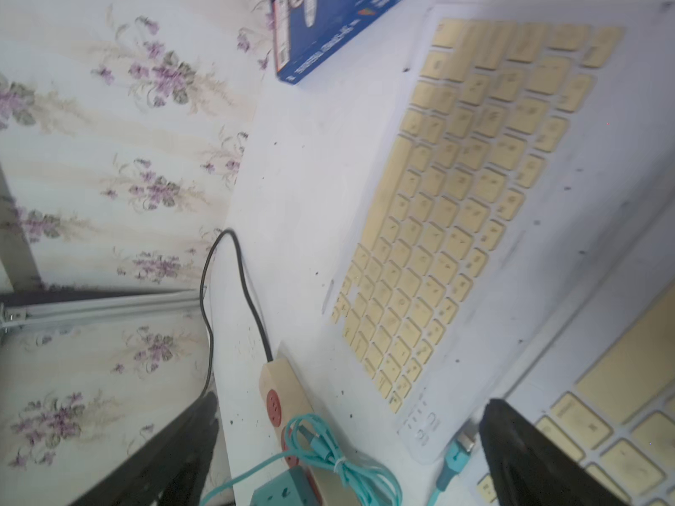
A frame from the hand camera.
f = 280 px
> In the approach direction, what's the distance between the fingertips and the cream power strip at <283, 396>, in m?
0.159 m
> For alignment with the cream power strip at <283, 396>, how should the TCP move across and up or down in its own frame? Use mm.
left by 71 mm, down by 196 mm
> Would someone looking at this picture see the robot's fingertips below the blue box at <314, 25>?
yes
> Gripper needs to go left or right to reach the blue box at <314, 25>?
left
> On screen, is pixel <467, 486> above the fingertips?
no
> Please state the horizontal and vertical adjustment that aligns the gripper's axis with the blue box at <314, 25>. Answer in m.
left by 0.030 m, up by 0.146 m
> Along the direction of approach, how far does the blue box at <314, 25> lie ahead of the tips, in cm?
26.2 cm
